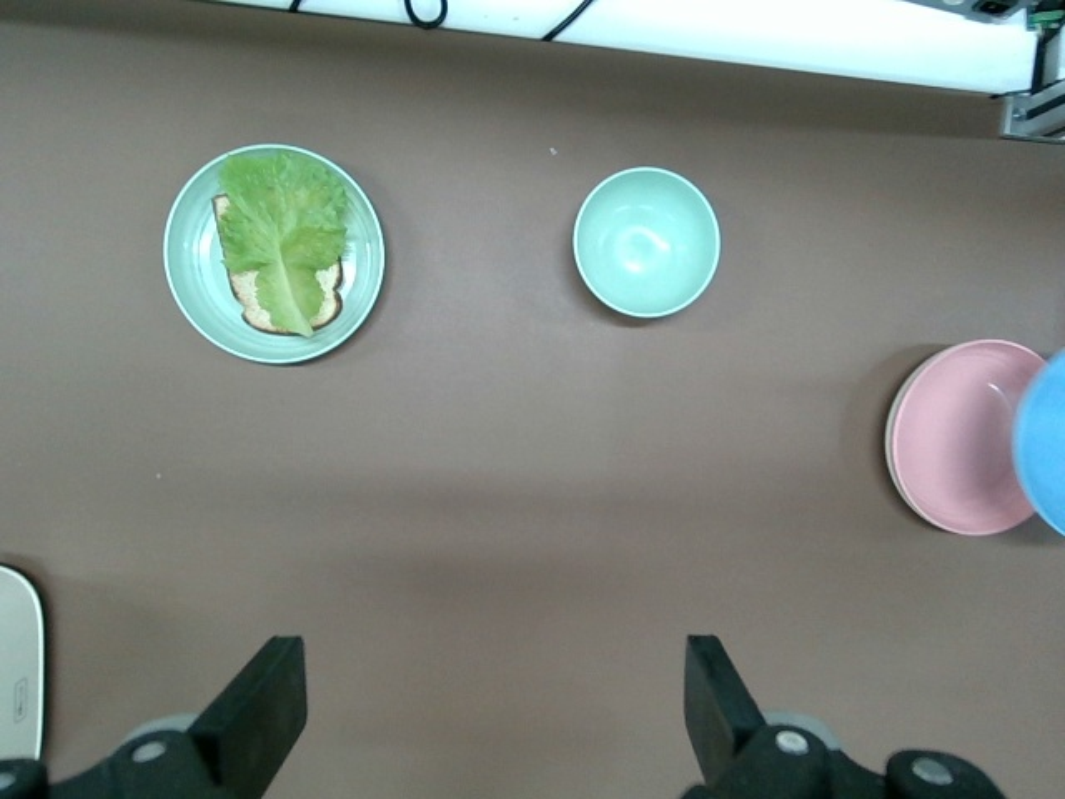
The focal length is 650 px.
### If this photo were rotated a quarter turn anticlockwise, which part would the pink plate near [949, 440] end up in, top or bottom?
top

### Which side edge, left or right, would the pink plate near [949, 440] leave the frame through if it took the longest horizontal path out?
left

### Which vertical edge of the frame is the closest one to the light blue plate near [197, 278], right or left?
left

